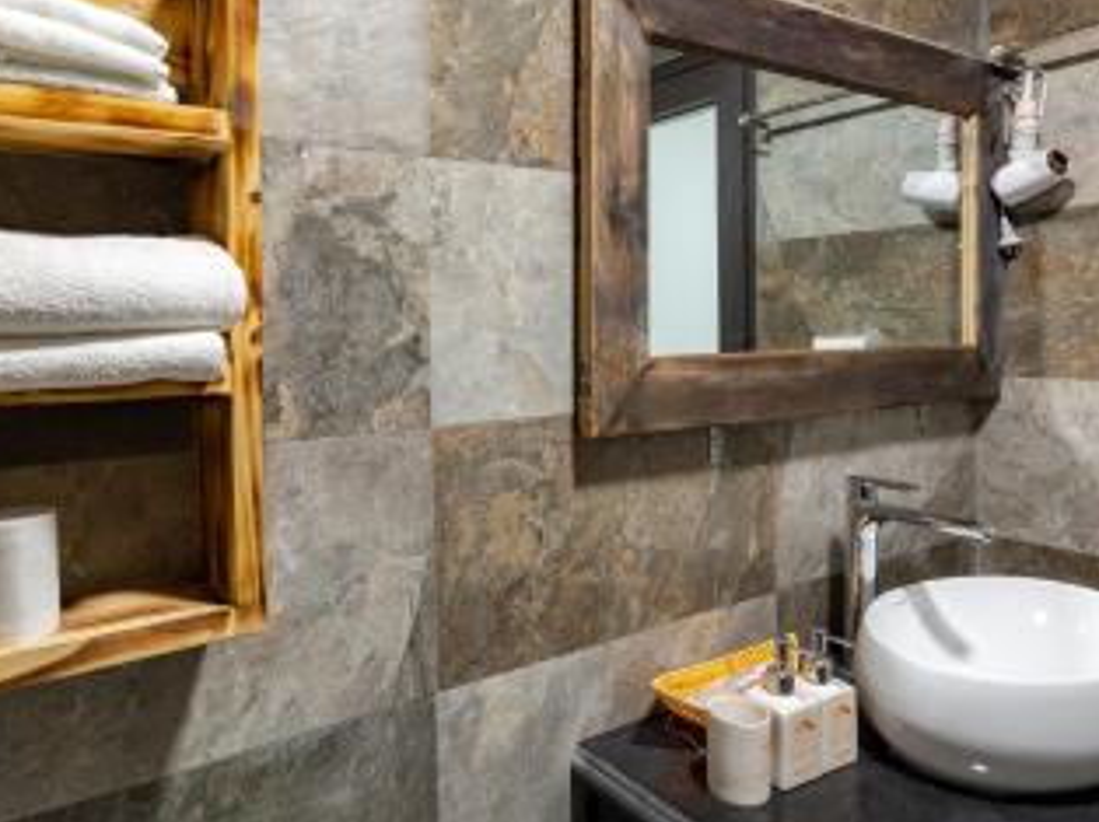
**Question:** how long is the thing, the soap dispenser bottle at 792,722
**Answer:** 15.3 cm

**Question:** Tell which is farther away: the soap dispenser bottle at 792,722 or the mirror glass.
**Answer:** the mirror glass

